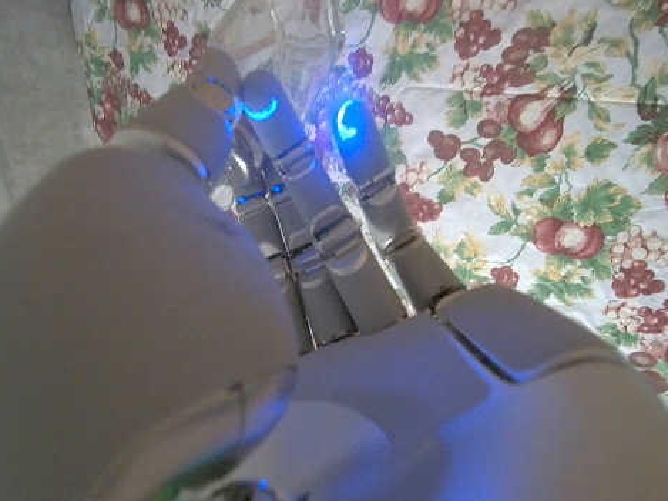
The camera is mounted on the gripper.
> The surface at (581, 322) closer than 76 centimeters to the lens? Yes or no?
yes
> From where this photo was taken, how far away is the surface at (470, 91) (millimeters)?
510 millimeters
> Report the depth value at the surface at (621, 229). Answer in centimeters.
48.8 centimeters
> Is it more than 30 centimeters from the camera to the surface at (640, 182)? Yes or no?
yes
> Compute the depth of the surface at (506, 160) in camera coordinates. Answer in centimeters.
51.6 centimeters
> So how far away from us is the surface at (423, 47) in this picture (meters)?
0.516 meters
